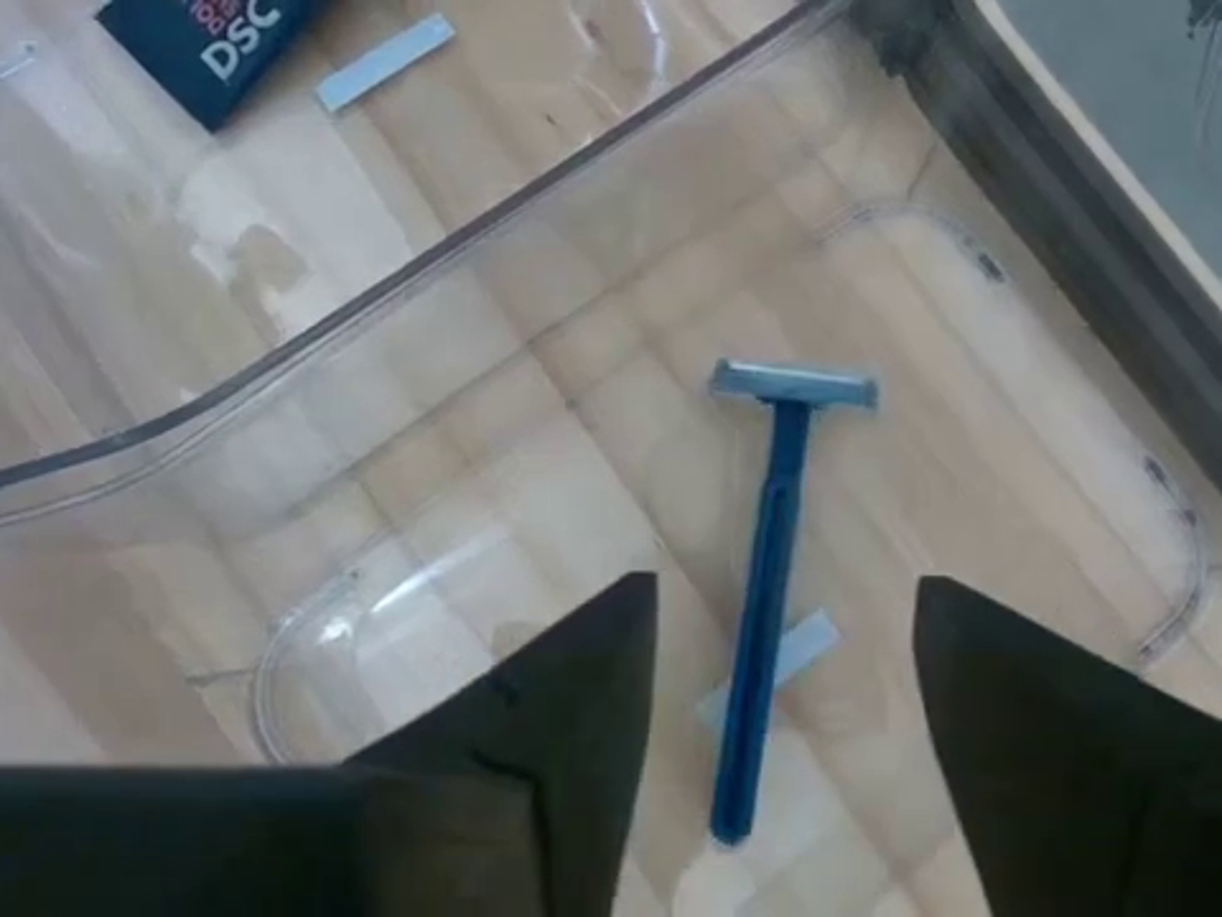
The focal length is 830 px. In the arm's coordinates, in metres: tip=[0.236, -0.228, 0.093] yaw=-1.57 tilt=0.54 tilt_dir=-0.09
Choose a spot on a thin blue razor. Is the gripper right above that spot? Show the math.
Thin blue razor: at (770, 587)
Going straight down, the gripper lands at: (745, 608)
Gap right in the picture ≈ 0.006 m
Gap up in the picture ≈ 0.005 m
Picture right, in the arm's axes = (cos(yaw), sin(yaw)) = (cos(-1.57), sin(-1.57)) = (0.001, -1.000)
Picture up, in the arm's axes = (-sin(yaw), cos(yaw)) = (1.000, 0.001)
Move = gap right * picture right + gap up * picture up = 0.006 * (0.001, -1.000) + 0.005 * (1.000, 0.001) = (0.005, -0.006) m
Goal = tip + move = (0.236, -0.228) + (0.005, -0.006) = (0.241, -0.234) m
Distance to move = sqrt(0.005^2 + (-0.006)^2) = 0.008 m
Lined up (within 0.02 m)? 0.008 < 0.02, so yes
